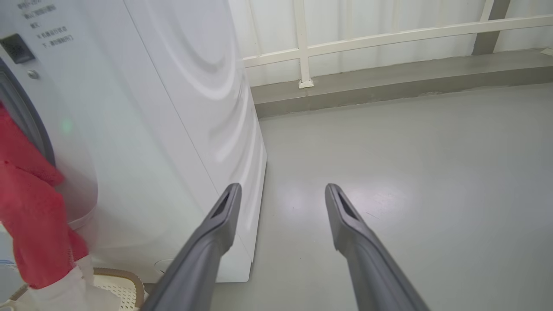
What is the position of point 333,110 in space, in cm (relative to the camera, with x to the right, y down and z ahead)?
(27.3, -28.2, 96.0)

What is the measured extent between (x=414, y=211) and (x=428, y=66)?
86.8 cm

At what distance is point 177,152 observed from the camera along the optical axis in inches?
9.33

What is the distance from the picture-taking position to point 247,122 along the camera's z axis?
1.773ft

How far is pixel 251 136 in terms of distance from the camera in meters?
0.565

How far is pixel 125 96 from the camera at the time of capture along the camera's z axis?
180mm

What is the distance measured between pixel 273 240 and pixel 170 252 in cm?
23.8

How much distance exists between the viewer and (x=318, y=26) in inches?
37.28

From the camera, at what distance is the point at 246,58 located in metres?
1.010

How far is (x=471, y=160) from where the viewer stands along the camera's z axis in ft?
1.897

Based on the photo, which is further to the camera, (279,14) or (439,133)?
(279,14)

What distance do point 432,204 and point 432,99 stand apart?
60.9 cm

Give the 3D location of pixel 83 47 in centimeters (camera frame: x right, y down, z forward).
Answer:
(-14.3, -9.5, 15.4)

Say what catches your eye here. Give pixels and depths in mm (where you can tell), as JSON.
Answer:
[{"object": "red cloth", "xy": [30, 216]}, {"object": "white railing", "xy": [302, 48], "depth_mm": 953}, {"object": "low grey kerb", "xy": [389, 87], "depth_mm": 906}]

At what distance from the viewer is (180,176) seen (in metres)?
0.240

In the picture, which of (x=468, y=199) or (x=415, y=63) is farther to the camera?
(x=415, y=63)

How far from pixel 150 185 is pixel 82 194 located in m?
0.131

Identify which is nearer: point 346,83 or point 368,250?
point 368,250
